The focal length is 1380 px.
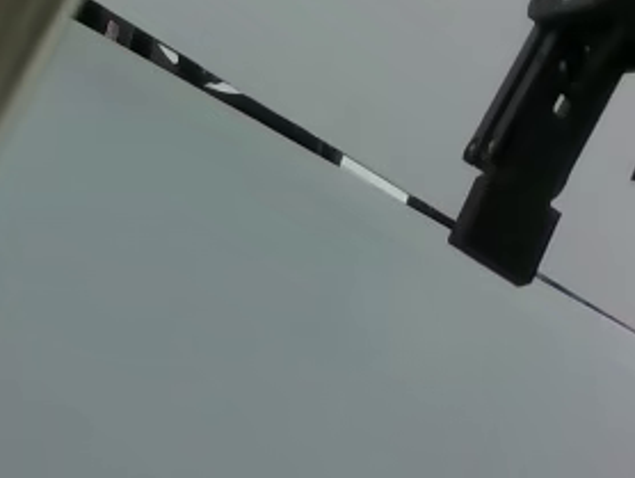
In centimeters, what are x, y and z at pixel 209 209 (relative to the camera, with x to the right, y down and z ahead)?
(-6.0, -1.6, 76.6)

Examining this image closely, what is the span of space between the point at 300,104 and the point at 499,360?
0.190m

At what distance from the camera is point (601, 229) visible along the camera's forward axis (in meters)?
0.862

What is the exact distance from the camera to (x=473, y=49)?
80.0 cm

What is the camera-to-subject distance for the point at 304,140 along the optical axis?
851mm

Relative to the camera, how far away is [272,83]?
83.2 centimetres

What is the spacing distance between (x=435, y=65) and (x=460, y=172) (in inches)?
3.00

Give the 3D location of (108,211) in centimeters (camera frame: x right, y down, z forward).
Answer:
(-11.0, -1.4, 72.1)

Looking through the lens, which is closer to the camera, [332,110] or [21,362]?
[21,362]

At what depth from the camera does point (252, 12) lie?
0.805 metres

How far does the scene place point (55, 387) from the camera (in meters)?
0.622

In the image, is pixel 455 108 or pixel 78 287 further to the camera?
pixel 455 108

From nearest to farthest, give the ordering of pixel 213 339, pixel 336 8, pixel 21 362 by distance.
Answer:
pixel 21 362
pixel 213 339
pixel 336 8

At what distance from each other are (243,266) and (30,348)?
0.513 feet

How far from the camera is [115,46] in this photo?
2.700 feet

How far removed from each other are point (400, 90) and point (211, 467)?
282mm

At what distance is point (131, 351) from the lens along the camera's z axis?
0.661 metres

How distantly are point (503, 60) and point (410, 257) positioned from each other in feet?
0.424

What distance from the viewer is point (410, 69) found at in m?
0.814

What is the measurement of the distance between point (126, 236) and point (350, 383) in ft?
0.458

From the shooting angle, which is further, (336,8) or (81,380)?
(336,8)

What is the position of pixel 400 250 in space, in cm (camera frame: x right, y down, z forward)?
(5.0, 0.7, 83.9)

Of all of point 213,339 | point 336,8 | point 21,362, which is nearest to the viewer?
point 21,362
